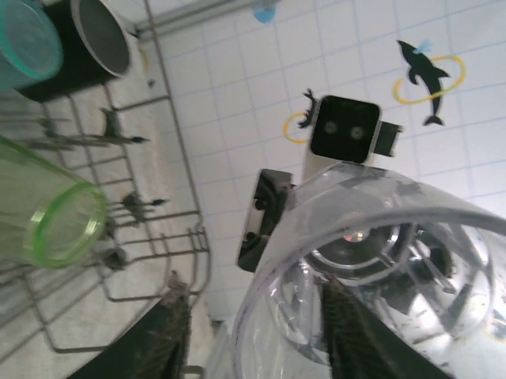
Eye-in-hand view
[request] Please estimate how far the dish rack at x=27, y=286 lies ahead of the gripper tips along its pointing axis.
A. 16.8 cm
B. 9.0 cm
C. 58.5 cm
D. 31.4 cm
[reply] A
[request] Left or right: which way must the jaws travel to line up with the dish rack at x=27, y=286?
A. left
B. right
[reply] A
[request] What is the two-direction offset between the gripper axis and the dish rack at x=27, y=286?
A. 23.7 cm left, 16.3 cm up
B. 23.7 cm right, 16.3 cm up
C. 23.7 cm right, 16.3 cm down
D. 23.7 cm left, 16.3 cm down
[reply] D
